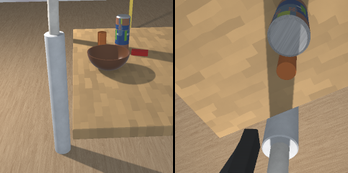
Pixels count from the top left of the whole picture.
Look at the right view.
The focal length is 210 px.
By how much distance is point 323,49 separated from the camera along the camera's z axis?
394mm

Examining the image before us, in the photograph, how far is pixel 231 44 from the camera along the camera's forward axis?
42.1cm

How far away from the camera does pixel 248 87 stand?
0.466 metres

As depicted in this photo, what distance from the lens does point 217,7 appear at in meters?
0.388

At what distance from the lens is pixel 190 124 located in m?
1.468

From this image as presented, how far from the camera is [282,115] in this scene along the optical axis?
22.06 inches

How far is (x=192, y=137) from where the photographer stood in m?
1.529

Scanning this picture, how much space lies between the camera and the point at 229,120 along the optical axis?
523 millimetres

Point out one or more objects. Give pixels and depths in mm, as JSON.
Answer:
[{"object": "can", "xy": [289, 28], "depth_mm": 250}, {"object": "cylinder", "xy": [287, 67], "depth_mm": 360}]
